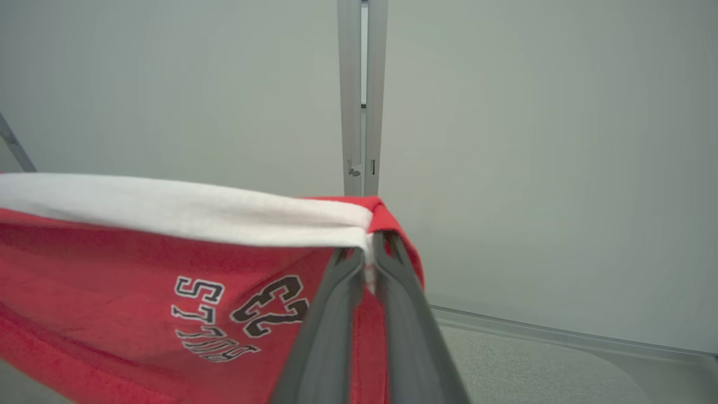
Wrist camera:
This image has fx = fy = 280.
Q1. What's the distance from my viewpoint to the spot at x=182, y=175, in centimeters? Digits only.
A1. 67.4

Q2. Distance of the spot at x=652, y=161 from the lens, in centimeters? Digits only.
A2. 48.0

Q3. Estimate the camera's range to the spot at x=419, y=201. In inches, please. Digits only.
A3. 23.8

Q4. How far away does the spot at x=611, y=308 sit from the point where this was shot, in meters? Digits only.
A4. 0.601

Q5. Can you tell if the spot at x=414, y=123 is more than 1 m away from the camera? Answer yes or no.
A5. no

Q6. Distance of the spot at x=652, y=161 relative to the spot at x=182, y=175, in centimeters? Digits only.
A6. 98.4

